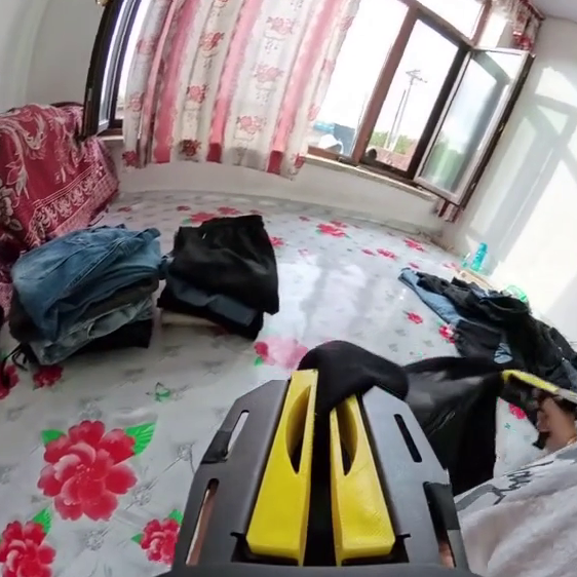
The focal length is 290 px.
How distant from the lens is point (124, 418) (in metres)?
0.474

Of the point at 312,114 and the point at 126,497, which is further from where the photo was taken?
the point at 312,114

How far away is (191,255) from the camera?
2.220 feet

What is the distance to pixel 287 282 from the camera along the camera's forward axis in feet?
3.519

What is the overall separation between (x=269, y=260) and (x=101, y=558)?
751 millimetres

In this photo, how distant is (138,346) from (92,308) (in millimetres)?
143

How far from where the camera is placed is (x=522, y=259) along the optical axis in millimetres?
1783

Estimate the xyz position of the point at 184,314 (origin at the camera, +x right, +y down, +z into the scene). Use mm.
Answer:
(-267, 57, 723)

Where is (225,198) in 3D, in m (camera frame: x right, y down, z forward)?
(-0.399, -0.576, 1.823)

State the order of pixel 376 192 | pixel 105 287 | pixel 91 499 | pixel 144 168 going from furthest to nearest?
pixel 376 192 → pixel 144 168 → pixel 105 287 → pixel 91 499

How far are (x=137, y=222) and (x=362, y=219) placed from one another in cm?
160.3

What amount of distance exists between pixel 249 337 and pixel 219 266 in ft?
0.651

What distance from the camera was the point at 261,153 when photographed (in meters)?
1.742

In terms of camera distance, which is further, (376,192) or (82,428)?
(376,192)

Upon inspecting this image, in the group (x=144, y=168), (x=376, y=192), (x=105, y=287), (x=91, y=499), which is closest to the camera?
(x=91, y=499)

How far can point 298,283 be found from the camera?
1.084 meters

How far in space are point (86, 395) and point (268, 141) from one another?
166.1 cm

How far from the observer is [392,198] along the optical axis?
222.7 cm

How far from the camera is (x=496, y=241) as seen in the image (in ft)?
6.535

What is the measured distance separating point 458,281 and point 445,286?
10.81 inches

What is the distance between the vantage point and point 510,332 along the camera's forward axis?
0.949 meters

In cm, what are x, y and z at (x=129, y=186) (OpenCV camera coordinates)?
(-93.9, -65.3, 160.1)

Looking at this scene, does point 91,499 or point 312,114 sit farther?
point 312,114
